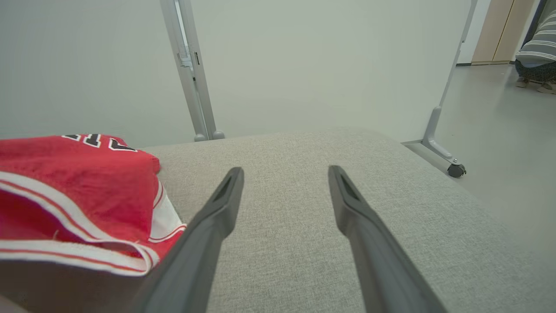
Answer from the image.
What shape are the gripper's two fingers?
They are long and narrow, with rounded tips that angle in toward each other.
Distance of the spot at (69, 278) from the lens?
Around 19.1 cm
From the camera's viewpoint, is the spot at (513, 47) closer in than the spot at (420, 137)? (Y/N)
N
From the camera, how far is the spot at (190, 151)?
Around 38.6 cm
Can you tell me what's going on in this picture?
A robot gripper's two grey fingers reach over a speckled grey surface with a red and white piece of fabric on the left and a pale panel behind.
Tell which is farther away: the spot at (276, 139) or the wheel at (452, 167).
The wheel at (452, 167)
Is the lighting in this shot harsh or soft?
Soft and fairly even.
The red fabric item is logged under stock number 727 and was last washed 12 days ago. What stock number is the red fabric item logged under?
The red fabric item is logged under stock number 727.
